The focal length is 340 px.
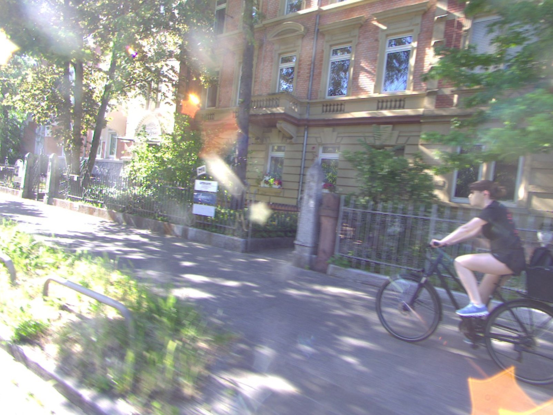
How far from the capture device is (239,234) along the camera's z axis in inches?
305

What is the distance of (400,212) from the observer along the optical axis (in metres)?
5.62

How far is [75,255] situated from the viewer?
618cm

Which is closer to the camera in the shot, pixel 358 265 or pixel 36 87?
pixel 358 265

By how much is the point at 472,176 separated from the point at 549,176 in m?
6.16

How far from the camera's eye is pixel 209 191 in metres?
8.44

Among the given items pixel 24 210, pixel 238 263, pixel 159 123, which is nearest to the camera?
pixel 238 263

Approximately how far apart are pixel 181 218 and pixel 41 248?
3465 mm

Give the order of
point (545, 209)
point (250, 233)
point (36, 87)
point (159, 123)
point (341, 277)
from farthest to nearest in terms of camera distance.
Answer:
point (159, 123), point (36, 87), point (545, 209), point (250, 233), point (341, 277)

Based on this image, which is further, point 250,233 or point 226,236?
point 226,236

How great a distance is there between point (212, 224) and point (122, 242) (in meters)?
1.97

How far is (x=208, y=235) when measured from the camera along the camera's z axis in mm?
8306

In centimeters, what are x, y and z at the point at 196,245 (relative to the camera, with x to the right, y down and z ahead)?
(-188, 86, 819)

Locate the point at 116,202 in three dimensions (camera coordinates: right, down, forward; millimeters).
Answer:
(-5434, -150, 12074)

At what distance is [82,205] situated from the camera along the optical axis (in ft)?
40.9

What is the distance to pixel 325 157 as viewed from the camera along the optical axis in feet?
44.4

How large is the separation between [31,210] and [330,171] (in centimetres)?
1093

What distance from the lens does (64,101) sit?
13631 mm

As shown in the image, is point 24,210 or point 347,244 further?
point 24,210

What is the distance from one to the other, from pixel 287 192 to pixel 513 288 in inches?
447

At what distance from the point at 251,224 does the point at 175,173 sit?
4.93m

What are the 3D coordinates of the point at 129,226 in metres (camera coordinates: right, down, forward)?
(-4.38, 0.54, 10.52)

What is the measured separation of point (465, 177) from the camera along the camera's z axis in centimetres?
1489
